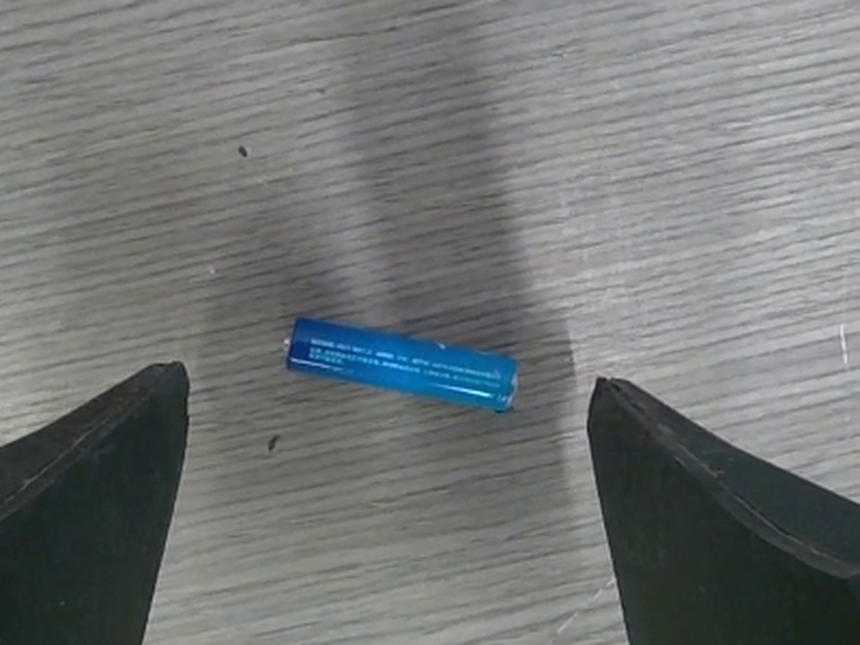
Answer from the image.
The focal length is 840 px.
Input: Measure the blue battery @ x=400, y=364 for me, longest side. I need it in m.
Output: 0.043 m.
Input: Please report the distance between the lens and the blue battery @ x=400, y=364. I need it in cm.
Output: 15.2 cm.
